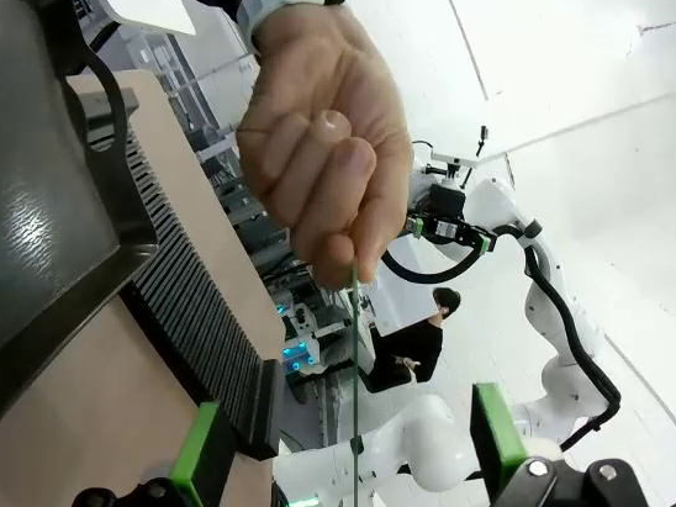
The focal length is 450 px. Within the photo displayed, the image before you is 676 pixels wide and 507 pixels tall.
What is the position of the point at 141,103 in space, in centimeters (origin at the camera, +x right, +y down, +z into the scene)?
(-30.4, -23.6, 62.2)

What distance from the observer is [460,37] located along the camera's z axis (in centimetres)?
376.2

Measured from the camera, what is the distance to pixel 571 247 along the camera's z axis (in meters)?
4.561

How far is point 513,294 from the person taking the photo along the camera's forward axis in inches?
177.55

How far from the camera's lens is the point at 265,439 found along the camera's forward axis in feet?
1.720

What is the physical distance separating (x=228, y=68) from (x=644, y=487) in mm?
4501

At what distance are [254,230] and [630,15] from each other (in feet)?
14.243

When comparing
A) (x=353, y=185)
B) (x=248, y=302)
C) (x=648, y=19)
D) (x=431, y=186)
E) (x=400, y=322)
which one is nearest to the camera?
(x=353, y=185)

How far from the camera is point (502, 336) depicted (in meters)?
4.086

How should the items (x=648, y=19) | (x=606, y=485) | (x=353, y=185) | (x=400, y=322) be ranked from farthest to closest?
1. (x=648, y=19)
2. (x=400, y=322)
3. (x=353, y=185)
4. (x=606, y=485)

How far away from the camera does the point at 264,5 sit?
23.2 cm

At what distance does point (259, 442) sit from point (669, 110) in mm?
5511

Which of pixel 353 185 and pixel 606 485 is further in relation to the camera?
pixel 353 185

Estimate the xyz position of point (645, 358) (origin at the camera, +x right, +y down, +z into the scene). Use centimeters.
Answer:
(251.8, 82.4, 297.5)

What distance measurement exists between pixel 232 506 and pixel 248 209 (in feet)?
6.922

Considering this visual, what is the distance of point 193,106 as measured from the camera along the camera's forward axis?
3583 millimetres

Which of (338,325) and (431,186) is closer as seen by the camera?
(431,186)

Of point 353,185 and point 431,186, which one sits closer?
point 353,185

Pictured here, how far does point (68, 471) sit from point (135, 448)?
9.1 centimetres

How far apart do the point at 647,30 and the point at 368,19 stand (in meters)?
2.926

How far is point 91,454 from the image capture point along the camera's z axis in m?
0.292

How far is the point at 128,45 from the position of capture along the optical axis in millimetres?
2780

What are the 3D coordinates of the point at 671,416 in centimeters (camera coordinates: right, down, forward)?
(243.9, 115.0, 245.2)
